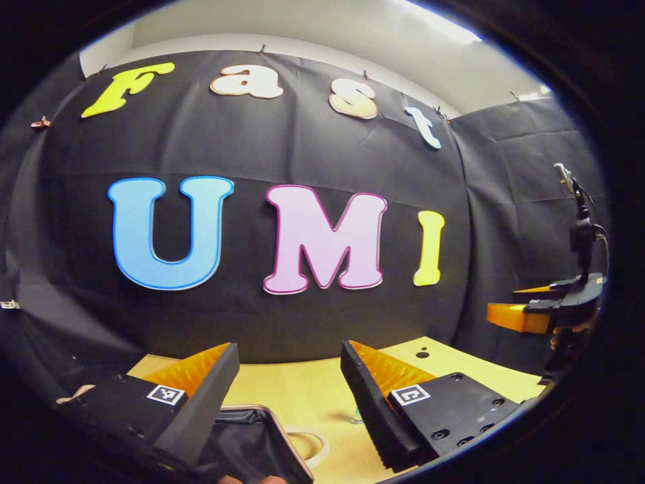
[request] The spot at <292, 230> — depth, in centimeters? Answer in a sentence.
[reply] The range from the camera to the spot at <292, 230> is 52.4 centimeters.
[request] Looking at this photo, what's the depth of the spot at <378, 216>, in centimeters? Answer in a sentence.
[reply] Looking through the camera, the spot at <378, 216> is about 61.6 centimeters away.
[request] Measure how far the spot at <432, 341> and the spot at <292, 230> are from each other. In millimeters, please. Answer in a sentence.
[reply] The 3D distance between the spot at <432, 341> and the spot at <292, 230> comes to 795 millimeters.
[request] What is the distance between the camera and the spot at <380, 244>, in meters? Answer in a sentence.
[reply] The spot at <380, 244> has a depth from the camera of 0.630 meters.
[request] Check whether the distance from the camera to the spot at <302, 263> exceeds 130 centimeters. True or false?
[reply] false
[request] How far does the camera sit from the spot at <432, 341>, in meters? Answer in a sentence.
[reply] The spot at <432, 341> is at a depth of 0.763 meters.
